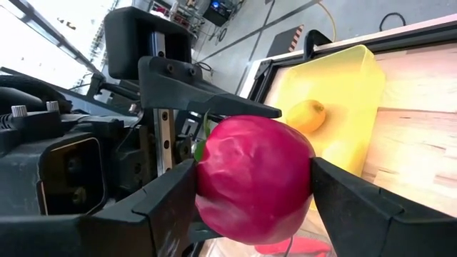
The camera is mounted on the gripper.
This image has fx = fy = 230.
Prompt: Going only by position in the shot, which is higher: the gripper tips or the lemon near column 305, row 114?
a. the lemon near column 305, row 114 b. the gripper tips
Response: a. the lemon near column 305, row 114

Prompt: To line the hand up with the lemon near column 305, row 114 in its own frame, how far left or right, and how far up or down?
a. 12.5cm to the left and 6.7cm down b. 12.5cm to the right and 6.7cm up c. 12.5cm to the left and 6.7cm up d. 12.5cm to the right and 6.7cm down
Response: d. 12.5cm to the right and 6.7cm down

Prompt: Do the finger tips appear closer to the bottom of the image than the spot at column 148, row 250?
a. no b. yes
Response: a. no

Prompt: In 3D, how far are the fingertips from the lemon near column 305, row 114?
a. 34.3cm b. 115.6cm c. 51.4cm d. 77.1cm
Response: a. 34.3cm

